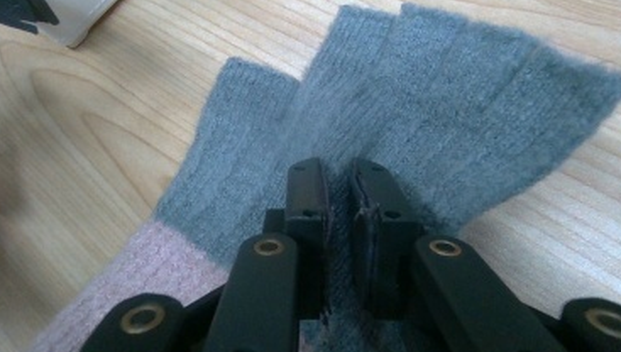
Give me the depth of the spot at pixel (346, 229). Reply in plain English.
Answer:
Roughly 9.3 cm from the viewpoint.
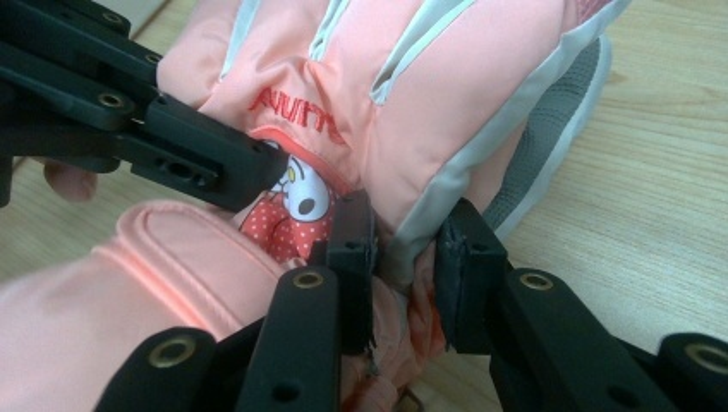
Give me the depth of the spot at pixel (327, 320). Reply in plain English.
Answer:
Roughly 5.9 cm from the viewpoint.
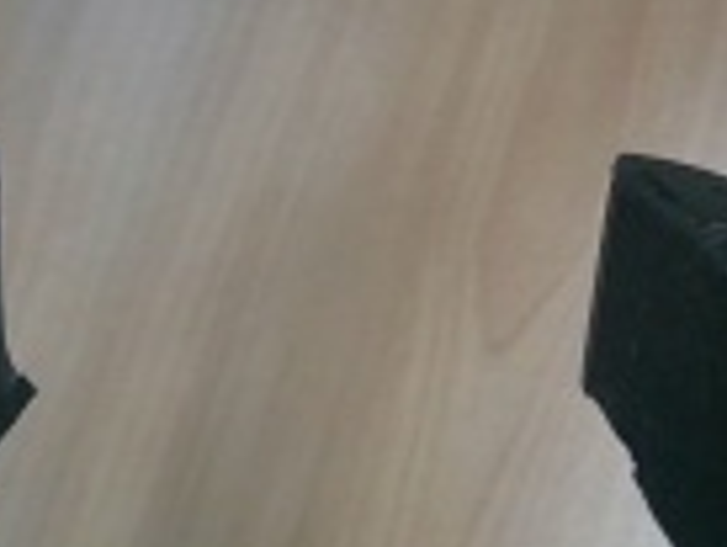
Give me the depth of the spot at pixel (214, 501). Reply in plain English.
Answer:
Roughly 24.2 cm from the viewpoint.
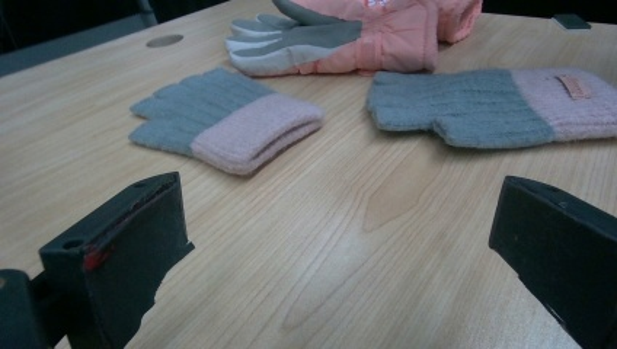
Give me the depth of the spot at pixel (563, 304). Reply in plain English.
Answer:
Roughly 7.0 cm from the viewpoint.
